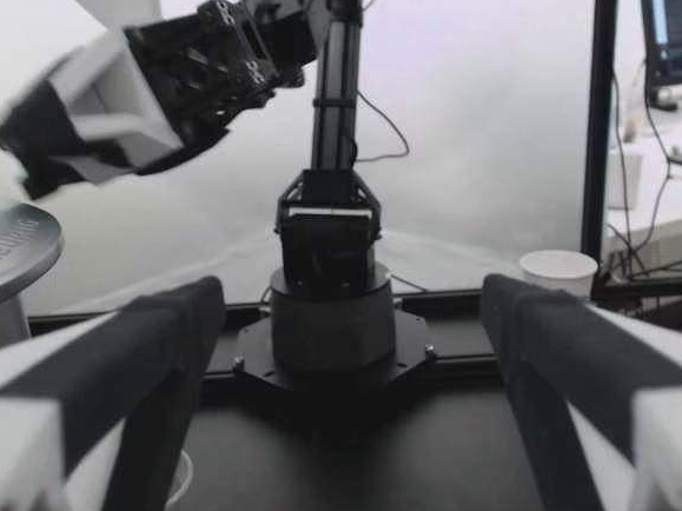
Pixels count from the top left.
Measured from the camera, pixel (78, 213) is 94.3 centimeters away.
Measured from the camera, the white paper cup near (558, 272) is 74.7 centimeters away.
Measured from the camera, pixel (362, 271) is 68.7 centimeters away.
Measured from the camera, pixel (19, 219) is 25.4 centimeters away.
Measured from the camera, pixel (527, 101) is 87.4 centimeters away.
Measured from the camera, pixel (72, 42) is 88.8 centimeters away.
